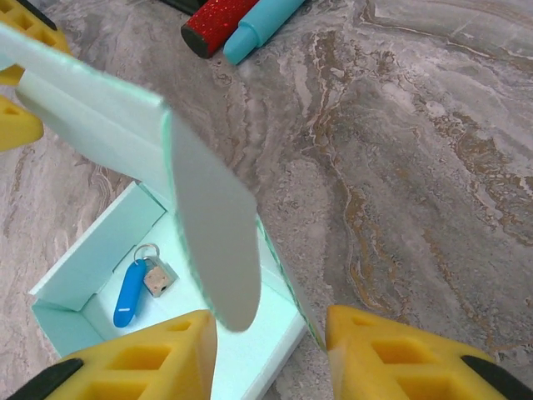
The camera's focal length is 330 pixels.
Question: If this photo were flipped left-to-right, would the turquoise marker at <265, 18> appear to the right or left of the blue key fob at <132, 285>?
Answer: Left.

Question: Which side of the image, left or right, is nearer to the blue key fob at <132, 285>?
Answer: Left.

